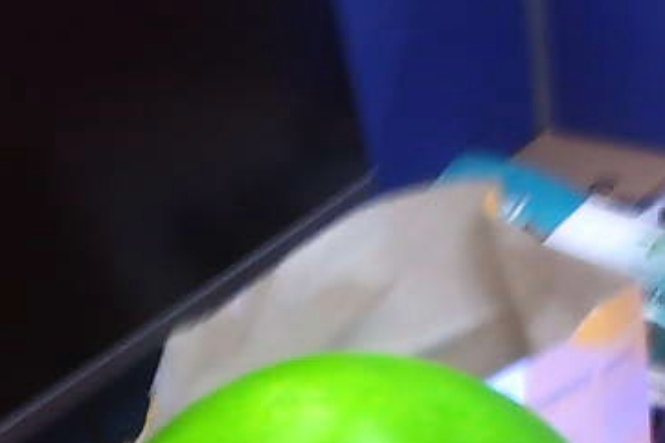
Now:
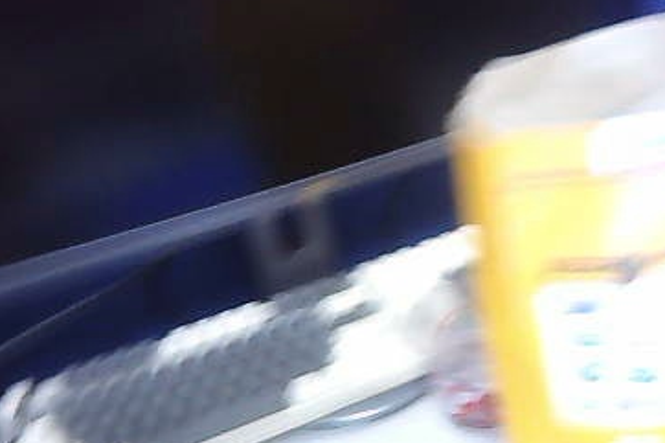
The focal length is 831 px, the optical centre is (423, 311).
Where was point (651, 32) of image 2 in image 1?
[379, 218]
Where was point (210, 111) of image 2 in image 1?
out of view
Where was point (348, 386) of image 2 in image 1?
out of view
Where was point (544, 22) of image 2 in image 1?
[236, 158]
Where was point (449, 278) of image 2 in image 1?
out of view
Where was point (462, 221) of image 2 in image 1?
hidden
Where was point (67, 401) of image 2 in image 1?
out of view
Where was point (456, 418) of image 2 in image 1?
out of view
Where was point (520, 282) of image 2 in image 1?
out of view
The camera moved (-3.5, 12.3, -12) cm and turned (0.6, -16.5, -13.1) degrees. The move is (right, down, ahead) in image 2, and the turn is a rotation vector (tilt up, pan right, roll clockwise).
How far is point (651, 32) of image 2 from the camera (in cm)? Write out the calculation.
In image 1: (379, 218)
Lens distortion: small
With the camera's turn undone = (379, 218) rotated by (-0.6, 16.5, 13.1) degrees = (642, 244)
Disparity in y = 244 - 32 = 212 px
Pixels from centre = 244 - 311 = -67 px
Depth = (focal length · move down - pixels from centre · move ahead) / disparity = (831 · 12.3 - (-67) · (-12)) / 212 = (10221.3 - 804) / 212 = 9417.3 / 212 = 44.4 cm
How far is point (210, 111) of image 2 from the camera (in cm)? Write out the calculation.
In image 1: out of view, so can't triangulate
Depth ≈ 53.4 cm
